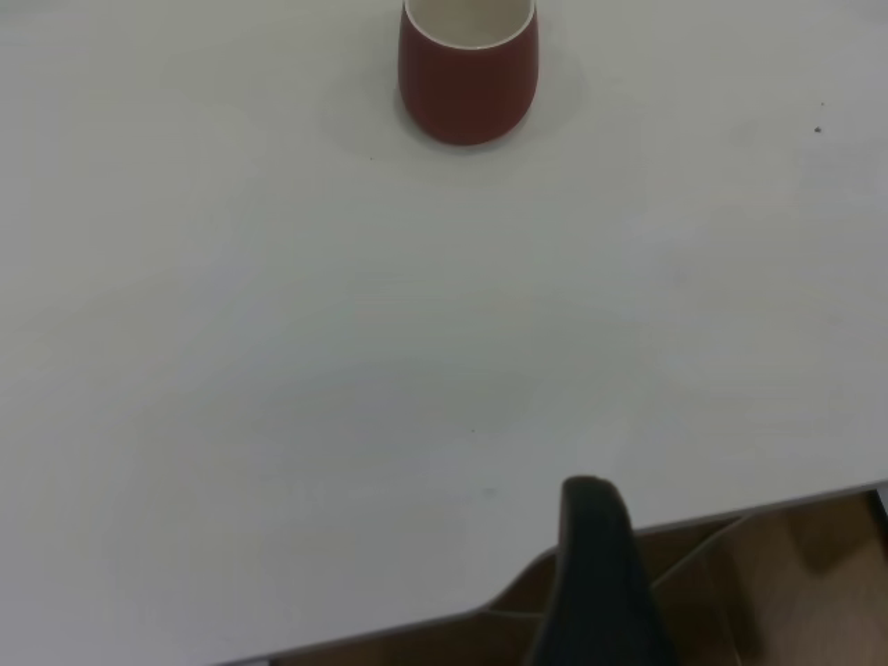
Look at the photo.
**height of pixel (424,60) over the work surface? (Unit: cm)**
6.9 cm

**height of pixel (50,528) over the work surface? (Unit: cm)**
0.0 cm

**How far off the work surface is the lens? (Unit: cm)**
46.0 cm

